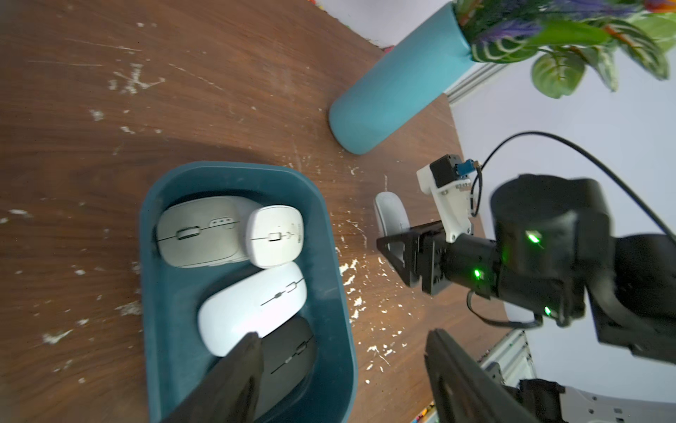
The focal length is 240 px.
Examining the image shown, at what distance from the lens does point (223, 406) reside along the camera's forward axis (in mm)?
72

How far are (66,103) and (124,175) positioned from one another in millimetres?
69

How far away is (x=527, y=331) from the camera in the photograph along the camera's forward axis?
683 millimetres

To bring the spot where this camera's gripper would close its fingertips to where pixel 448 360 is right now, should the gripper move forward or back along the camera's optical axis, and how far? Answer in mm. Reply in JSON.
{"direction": "back", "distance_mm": 21}

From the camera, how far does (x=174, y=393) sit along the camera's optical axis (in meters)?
0.193

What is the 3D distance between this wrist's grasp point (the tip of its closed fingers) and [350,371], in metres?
0.178

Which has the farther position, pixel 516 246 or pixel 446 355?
pixel 516 246

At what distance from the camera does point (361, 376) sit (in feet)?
1.034

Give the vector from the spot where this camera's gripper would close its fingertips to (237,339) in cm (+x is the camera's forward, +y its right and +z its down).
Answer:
(11.6, -9.3, 5.9)

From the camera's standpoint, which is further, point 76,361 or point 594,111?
point 594,111

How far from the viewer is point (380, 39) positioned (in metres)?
0.586

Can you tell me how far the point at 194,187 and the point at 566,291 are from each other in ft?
1.082

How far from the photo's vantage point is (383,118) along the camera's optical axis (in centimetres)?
33.6

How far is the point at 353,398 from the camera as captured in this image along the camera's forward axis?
0.746 ft

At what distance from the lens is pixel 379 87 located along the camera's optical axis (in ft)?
1.036

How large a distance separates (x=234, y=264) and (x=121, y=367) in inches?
4.20

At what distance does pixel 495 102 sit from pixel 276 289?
2.670 ft

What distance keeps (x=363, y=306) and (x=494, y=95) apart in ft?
2.419

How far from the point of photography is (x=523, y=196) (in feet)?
0.582

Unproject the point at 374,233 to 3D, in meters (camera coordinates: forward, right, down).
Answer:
(0.399, 0.057, 0.038)

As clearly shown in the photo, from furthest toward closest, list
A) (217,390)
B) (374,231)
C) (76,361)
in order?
(374,231) → (76,361) → (217,390)

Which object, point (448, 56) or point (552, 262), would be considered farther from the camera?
point (448, 56)

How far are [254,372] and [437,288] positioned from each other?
0.764 ft

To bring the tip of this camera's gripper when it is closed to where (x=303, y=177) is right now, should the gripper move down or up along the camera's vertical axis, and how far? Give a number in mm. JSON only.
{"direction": "up", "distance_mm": 82}

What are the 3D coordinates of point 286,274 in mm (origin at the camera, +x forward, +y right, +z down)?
(260, -59, 68)

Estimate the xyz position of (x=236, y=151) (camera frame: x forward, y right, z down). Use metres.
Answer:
(0.286, -0.126, -0.065)

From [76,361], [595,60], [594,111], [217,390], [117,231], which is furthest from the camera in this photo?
[594,111]
